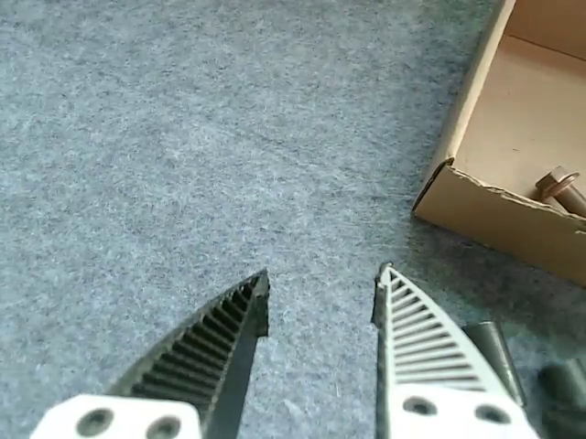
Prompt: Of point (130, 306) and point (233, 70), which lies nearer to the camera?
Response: Point (130, 306)

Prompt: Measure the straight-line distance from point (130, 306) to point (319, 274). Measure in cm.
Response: 9.0cm

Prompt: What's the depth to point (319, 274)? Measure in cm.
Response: 20.0cm

